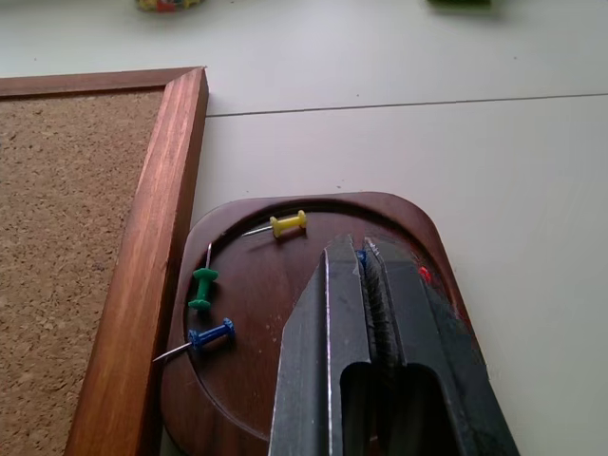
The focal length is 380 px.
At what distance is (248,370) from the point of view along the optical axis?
0.11 metres

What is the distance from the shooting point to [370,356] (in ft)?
0.20

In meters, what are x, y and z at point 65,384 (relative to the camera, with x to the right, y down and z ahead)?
(-0.068, 0.046, 0.108)

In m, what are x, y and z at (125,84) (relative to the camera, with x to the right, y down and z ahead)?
(-0.096, -0.080, 0.205)

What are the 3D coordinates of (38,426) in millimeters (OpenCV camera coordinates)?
(-71, 54, 101)

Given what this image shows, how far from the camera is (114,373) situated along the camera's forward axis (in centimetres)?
10.7

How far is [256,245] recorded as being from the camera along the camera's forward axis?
0.14 meters

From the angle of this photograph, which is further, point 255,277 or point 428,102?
point 428,102

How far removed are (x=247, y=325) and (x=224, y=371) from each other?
0.02m

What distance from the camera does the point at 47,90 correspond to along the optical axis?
0.665 ft

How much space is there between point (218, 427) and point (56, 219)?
10.3 centimetres

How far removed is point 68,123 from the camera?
18.6cm

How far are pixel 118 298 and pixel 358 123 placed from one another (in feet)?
0.46

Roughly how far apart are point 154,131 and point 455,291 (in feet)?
0.49

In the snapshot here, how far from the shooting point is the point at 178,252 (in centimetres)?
14.0

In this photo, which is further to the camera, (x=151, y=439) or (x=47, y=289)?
(x=47, y=289)

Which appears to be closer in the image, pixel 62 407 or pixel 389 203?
pixel 62 407

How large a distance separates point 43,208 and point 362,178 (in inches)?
5.31

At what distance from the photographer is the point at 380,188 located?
0.543ft

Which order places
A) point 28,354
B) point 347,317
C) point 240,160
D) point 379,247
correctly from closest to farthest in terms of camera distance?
point 347,317 < point 379,247 < point 28,354 < point 240,160

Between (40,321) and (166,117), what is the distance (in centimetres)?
10.9

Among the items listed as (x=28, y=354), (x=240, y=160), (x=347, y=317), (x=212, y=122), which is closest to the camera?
(x=347, y=317)

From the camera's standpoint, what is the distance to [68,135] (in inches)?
7.11
